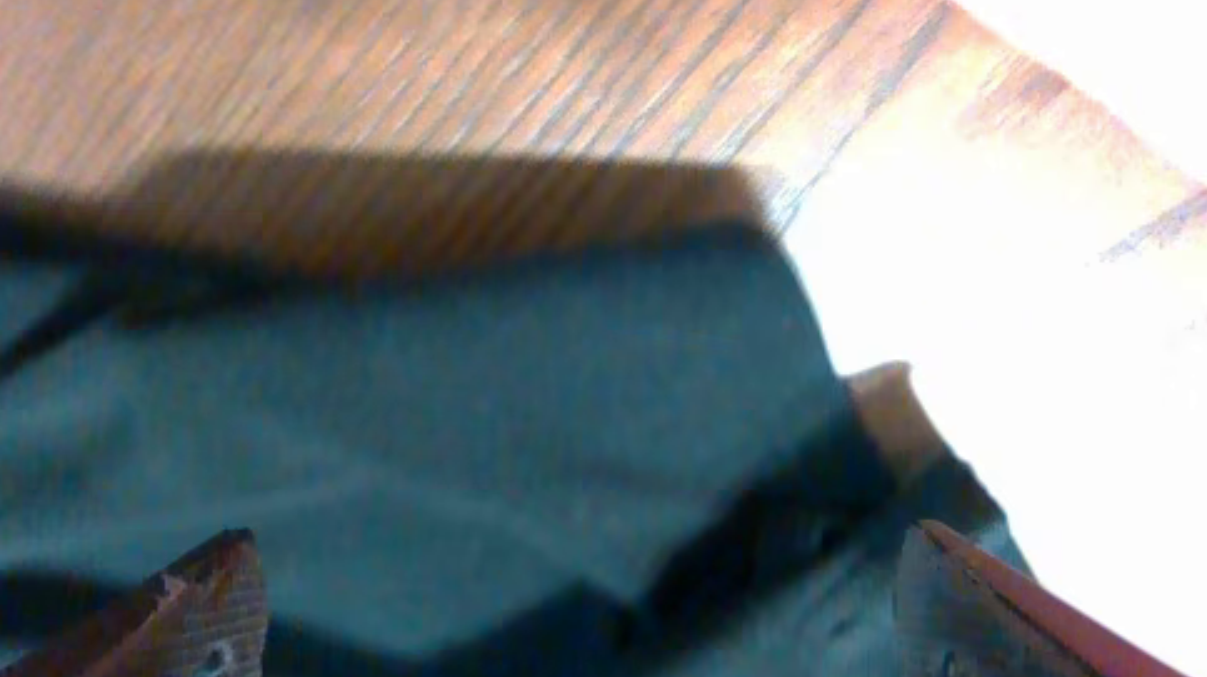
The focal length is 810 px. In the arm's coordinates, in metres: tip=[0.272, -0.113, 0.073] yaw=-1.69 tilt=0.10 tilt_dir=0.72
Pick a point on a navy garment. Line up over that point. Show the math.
Navy garment: pixel (536, 450)
Where the gripper would land: (604, 347)
Offset right in the picture: about -0.014 m
Offset up in the picture: about -0.024 m
Picture right, in the arm's axes = (cos(yaw), sin(yaw)) = (cos(-1.69), sin(-1.69)) = (-0.119, -0.993)
Picture up, in the arm's axes = (-sin(yaw), cos(yaw)) = (0.993, -0.119)
Move = offset right * picture right + offset up * picture up = -0.014 * (-0.119, -0.993) + (-0.024) * (0.993, -0.119) = (-0.022, 0.017) m
Target = tip + move = (0.272, -0.113) + (-0.022, 0.017) = (0.250, -0.096) m
Length of the move = sqrt((-0.022)^2 + 0.017^2) = 0.028 m
Lined up already (within 0.02 m)? 0.028 >= 0.02, so no
